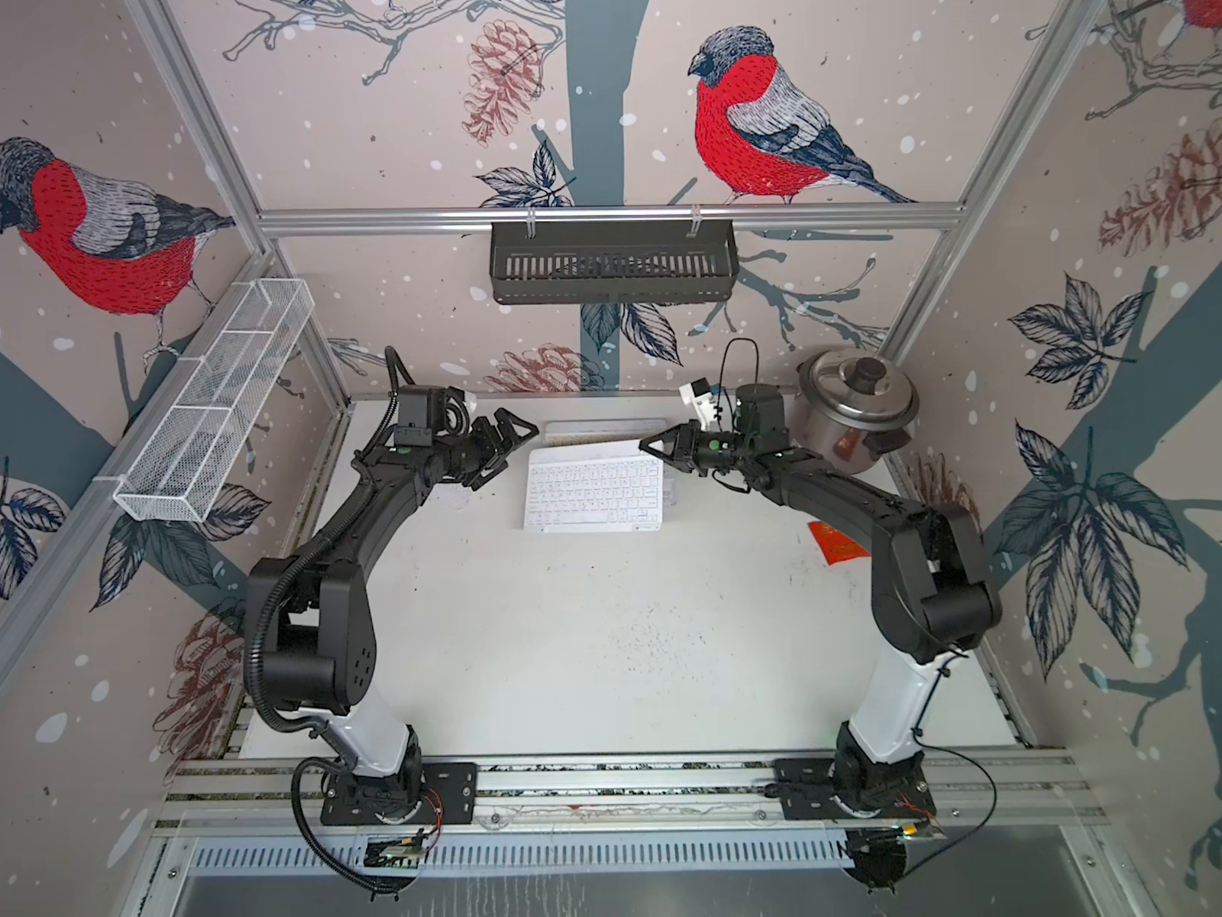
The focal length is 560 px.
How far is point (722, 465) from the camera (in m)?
0.821
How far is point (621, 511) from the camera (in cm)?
88.6
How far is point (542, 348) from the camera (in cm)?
119.5
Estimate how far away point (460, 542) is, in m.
1.007
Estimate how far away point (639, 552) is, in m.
0.989
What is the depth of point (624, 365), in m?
1.232
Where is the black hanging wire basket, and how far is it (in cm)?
(638, 260), 107.8 cm
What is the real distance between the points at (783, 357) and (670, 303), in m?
0.292
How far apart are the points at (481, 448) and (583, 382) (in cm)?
50.1
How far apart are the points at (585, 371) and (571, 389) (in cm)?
5.7
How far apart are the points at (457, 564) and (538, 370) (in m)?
0.473
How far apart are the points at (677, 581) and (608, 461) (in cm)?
24.1
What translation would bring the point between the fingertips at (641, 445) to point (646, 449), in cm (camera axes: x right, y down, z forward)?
0.7, 0.7, -1.5
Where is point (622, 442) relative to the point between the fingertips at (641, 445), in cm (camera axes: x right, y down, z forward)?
-3.1, -0.5, 0.2
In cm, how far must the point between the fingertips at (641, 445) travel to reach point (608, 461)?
6.0
